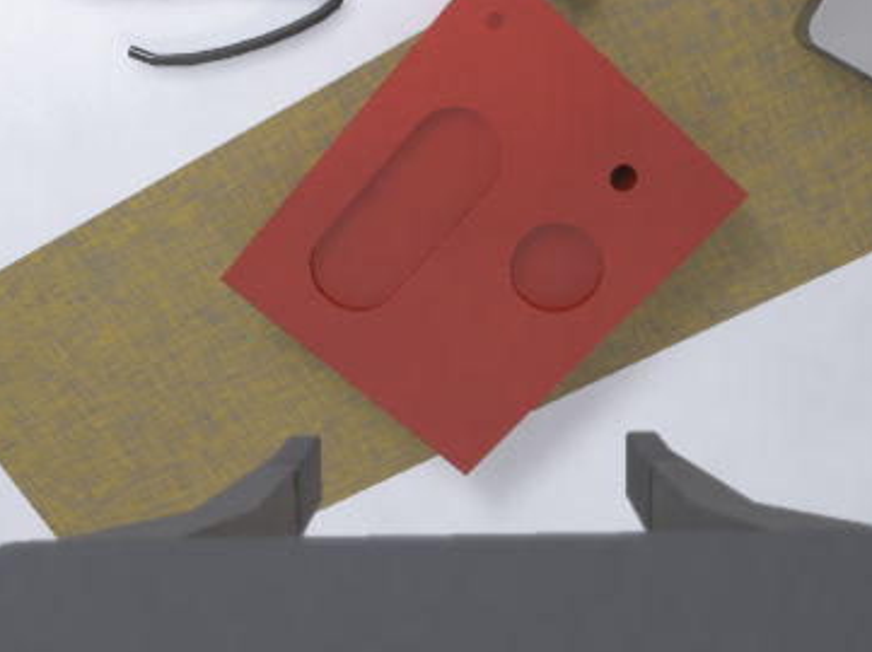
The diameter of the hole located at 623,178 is 1.3 cm.
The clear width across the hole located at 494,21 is 0.8 cm.
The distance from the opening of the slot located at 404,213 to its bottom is 0.5 cm.
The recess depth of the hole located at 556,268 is 0.7 cm.
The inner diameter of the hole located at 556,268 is 4.6 cm.
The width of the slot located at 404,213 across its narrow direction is 4.6 cm.
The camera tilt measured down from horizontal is 70°.
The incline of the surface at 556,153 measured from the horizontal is 0°.
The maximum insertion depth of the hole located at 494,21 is 0.3 cm.
